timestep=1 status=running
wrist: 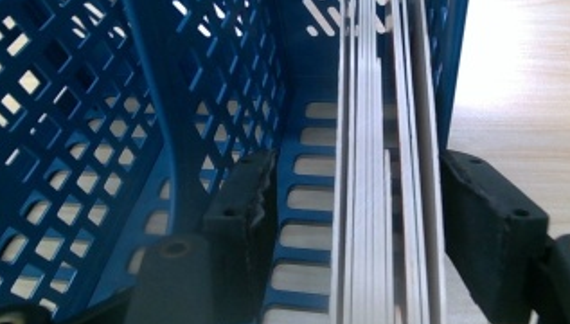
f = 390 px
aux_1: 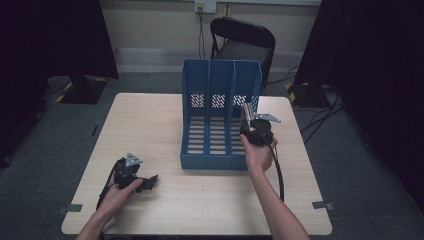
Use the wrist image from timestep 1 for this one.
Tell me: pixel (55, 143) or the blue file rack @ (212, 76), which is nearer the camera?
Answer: the blue file rack @ (212, 76)
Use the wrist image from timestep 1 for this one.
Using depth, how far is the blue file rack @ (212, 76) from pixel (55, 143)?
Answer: roughly 8.8 cm
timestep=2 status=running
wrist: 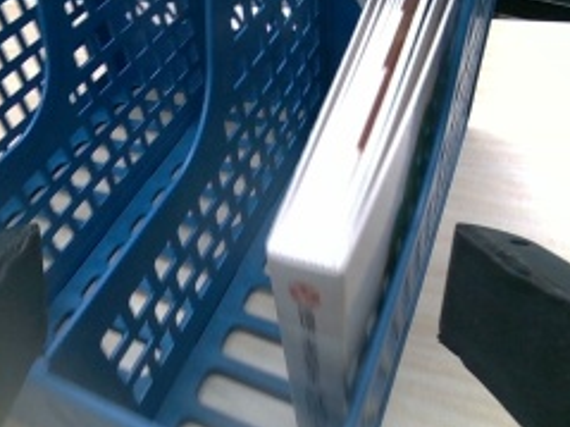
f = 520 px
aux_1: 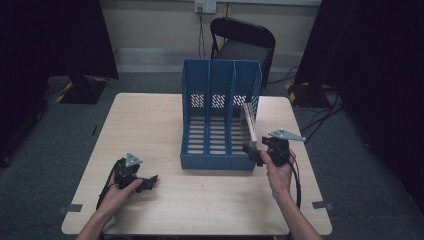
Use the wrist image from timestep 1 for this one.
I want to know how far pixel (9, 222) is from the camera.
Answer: roughly 17.1 cm
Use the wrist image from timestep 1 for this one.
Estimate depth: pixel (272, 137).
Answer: roughly 23.7 cm
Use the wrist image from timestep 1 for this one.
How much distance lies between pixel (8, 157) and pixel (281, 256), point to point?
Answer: roughly 12.9 cm
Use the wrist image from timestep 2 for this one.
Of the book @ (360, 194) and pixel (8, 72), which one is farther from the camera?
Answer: pixel (8, 72)
